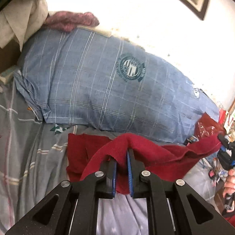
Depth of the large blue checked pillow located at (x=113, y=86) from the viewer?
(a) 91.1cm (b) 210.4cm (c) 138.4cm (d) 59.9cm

(d)

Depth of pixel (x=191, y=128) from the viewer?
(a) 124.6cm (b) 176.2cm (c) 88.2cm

(c)

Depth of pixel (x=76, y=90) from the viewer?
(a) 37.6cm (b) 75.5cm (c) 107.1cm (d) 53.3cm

(d)

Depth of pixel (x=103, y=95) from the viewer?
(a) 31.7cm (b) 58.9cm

(b)

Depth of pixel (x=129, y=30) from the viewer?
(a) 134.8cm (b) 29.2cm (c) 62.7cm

(c)

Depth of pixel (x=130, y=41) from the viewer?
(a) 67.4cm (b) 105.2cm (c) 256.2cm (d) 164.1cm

(a)

